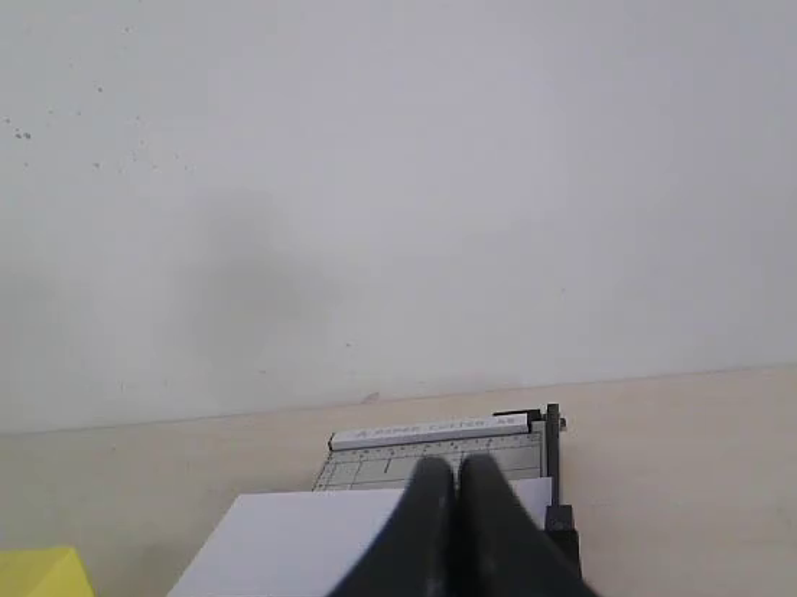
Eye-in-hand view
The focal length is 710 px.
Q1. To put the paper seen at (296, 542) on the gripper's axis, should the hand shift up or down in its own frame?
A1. You'd move down.

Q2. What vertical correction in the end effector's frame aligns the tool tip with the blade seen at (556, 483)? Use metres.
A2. You'd move 0.202 metres down.

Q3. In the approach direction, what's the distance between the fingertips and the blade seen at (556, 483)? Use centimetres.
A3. Roughly 30.8 centimetres ahead of the tips.

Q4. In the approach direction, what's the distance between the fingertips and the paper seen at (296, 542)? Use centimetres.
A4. Roughly 29.2 centimetres ahead of the tips.

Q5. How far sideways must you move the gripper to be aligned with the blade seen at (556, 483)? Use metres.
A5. That's 0.069 metres to the right.

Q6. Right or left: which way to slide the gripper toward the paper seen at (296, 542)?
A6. Left, as far as I can tell.

